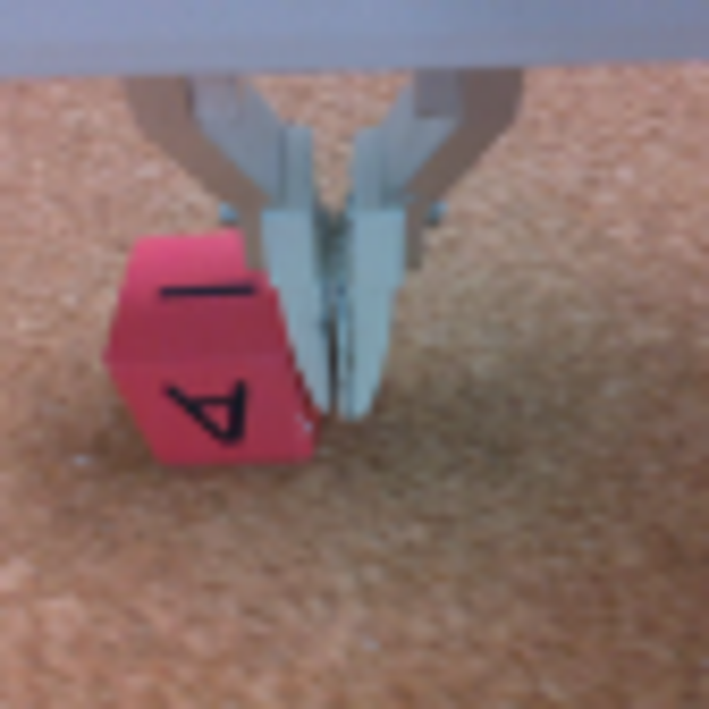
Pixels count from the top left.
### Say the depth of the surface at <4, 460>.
roughly 0.193 metres

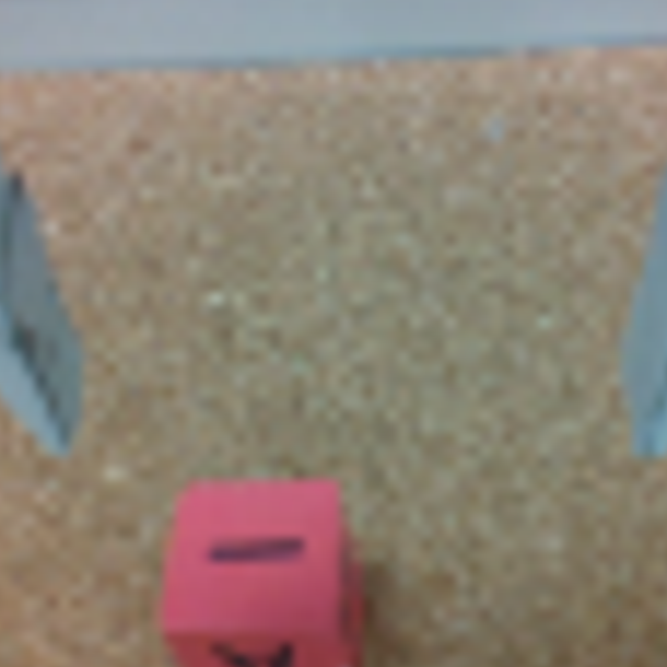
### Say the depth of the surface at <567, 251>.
roughly 0.335 metres

